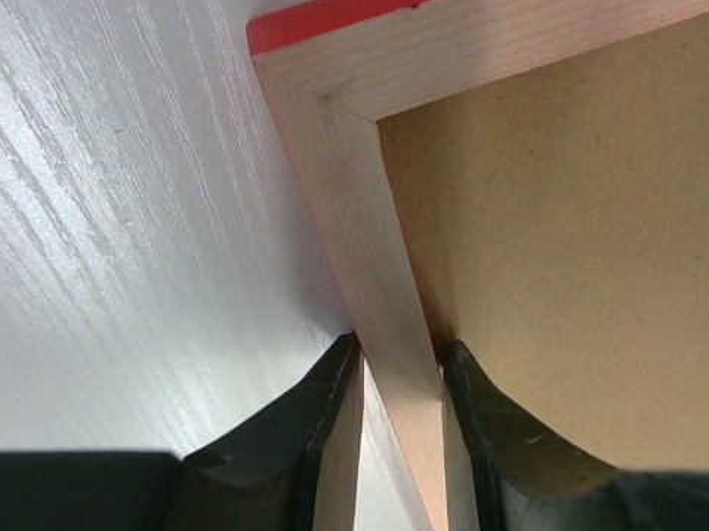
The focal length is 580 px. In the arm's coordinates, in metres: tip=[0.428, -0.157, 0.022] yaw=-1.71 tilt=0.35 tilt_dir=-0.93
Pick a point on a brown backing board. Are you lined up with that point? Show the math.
Brown backing board: pixel (629, 213)
Going straight down, the gripper lands at: (399, 354)
Offset right in the image ≈ 0.056 m
Offset up in the image ≈ 0.035 m
Image right, in the arm's axes = (cos(yaw), sin(yaw)) = (cos(-1.71), sin(-1.71)) = (-0.139, -0.990)
Image up, in the arm's axes = (-sin(yaw), cos(yaw)) = (0.990, -0.139)
Move = offset right × image right + offset up × image up = 0.056 × (-0.139, -0.990) + 0.035 × (0.990, -0.139) = (0.027, -0.060) m
Goal = tip + move = (0.428, -0.157) + (0.027, -0.060) = (0.455, -0.217) m
Length of the move = √(0.027² + (-0.060)²) = 0.066 m
Lined up (within 0.02 m)? 0.066 ≥ 0.02, so no
